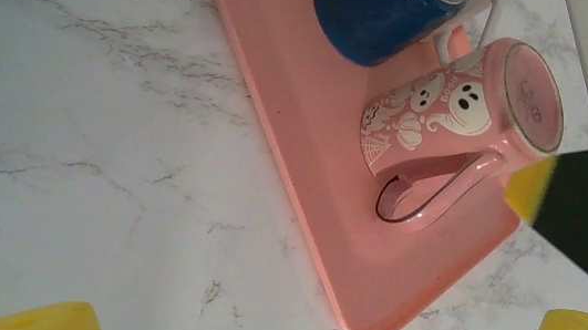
Q: Does the pink ghost-print mug appear somewhere other than right of the photo's centre?
[a] yes [b] no
A: [b]
Q: Which way should the camera pan to bring the pink ghost-print mug to the centre of the view, left or right?
[a] right [b] left
A: [a]
